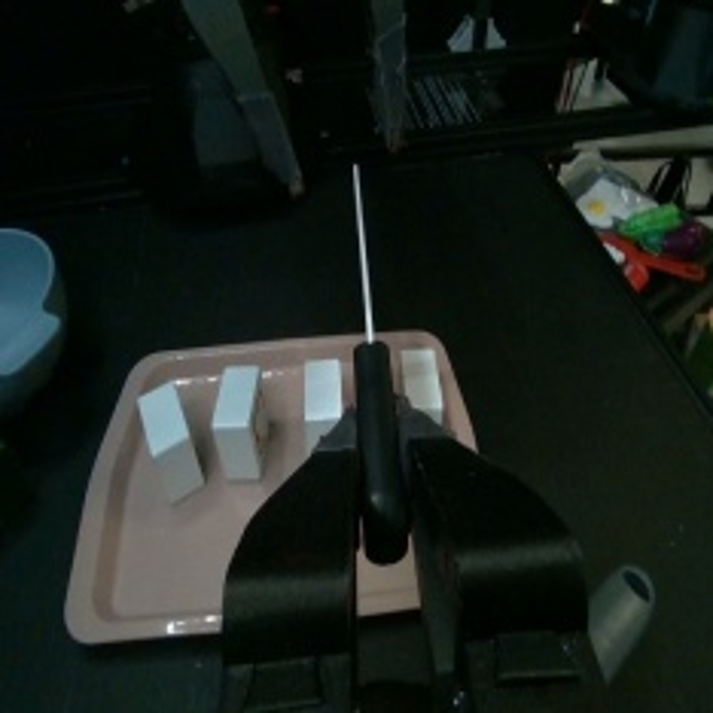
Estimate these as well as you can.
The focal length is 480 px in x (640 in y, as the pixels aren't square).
what is distance of the surface at (583, 248) to the camera
a: 74.0 centimetres b: 38.3 centimetres
b

Which is the more distant of the surface at (617, 562) and the surface at (321, 254)?
a: the surface at (617, 562) b: the surface at (321, 254)
b

Tell me how far into the scene the surface at (659, 376) sits, measured from the camera.
a: 31.1 centimetres b: 18.1 centimetres
a

Quick one: the surface at (123, 306) or the surface at (422, 196), which is farther out from the camera?
a: the surface at (422, 196) b: the surface at (123, 306)
a

Along the viewing direction, how far away is the surface at (473, 406)?
a: 18.0 centimetres b: 30.2 centimetres c: 84.7 centimetres d: 50.6 centimetres
b

Quick check: how far is the surface at (321, 254) from the surface at (617, 562)?
a: 26.0 centimetres b: 40.1 centimetres
a

